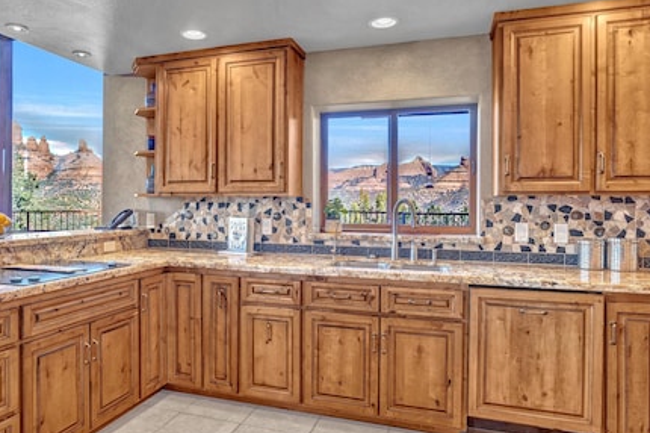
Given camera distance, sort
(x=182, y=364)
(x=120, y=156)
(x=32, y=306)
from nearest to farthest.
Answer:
(x=32, y=306)
(x=182, y=364)
(x=120, y=156)

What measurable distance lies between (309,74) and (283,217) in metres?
1.11

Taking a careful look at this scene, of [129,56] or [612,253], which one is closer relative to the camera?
[612,253]

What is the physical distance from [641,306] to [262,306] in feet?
6.52

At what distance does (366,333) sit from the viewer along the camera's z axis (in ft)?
8.58

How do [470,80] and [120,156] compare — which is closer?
[470,80]

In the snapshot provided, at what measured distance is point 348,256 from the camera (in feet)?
10.6

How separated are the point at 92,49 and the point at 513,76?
293 cm

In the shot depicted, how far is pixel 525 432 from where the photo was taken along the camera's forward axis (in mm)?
2467

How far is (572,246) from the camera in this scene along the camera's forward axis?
2922 millimetres

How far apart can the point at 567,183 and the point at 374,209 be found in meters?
1.26

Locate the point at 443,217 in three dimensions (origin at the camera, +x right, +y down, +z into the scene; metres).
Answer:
(0.84, 0.01, 3.26)

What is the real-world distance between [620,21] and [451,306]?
6.02 ft

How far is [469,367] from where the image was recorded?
248 cm

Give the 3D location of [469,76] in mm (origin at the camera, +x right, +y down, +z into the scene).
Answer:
(967, -950, 3109)

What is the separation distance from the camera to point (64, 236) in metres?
2.77

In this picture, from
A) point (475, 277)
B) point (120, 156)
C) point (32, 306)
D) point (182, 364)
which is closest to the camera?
point (32, 306)

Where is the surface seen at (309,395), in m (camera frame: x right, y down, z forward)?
(-0.11, 1.10, 2.70)

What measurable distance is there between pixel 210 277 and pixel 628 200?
265 centimetres

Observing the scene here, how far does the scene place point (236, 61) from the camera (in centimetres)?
319

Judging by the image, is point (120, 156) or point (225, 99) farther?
point (120, 156)

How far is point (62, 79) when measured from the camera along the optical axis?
18.1 feet

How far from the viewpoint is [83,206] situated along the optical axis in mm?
4687
